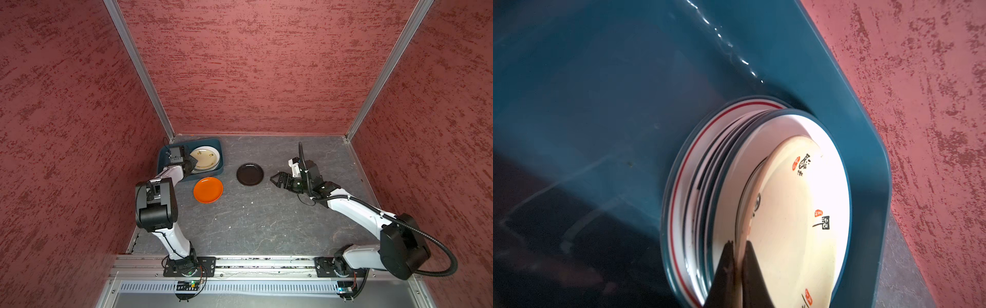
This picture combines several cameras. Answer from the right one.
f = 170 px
Compare the depth of the spot at pixel (884, 237) and the spot at pixel (785, 262); which is closer to the camera?
spot at pixel (785, 262)

Guess how far the cream printed plate at (794, 219) is from the lens. Answer in millimeters. Digits only.
169

What distance separates the spot at pixel (636, 46) from the cream printed plate at (794, 219)? Answer in millimeters. Digits only.
195

Give the range difference of the spot at pixel (910, 72) relative to the spot at pixel (636, 46). Answer in millimeters. Digits only.
112

how far away is the spot at pixel (566, 146) from the camera in this shot
Answer in millimeters. Digits only.
110

